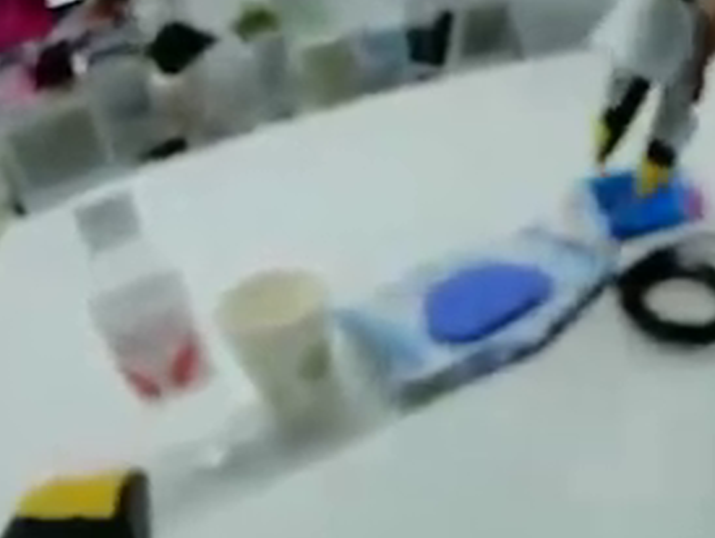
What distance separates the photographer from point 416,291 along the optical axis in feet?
1.46

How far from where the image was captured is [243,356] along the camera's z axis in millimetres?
327

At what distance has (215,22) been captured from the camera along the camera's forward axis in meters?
5.03

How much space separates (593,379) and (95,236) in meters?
0.30

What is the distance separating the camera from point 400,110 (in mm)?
1100

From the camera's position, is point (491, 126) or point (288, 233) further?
point (491, 126)

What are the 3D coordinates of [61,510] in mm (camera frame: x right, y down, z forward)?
(-59, 46, 89)

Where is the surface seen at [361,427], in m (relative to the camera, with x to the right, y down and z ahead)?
(0.000, 0.098, 0.339)

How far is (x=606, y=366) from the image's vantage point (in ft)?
1.09

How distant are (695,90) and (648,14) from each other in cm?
9.8

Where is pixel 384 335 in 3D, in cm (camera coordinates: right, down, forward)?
(1.9, 4.8, 40.0)

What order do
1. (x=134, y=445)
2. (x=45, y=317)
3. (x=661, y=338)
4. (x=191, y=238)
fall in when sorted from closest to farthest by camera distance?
(x=661, y=338), (x=134, y=445), (x=45, y=317), (x=191, y=238)

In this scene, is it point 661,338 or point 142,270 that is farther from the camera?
point 661,338

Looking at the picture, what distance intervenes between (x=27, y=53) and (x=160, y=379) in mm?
3129

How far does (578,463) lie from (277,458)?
6.99 inches

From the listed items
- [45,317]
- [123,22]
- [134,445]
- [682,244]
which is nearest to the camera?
[134,445]

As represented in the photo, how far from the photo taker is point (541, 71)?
1.26 m

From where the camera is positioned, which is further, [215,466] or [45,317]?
[45,317]

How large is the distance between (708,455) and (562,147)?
1.845ft

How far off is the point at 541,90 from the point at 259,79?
5.727 ft

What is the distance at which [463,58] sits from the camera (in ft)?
8.06

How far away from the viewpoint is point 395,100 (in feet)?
3.98

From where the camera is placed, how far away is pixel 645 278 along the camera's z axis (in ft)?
1.28
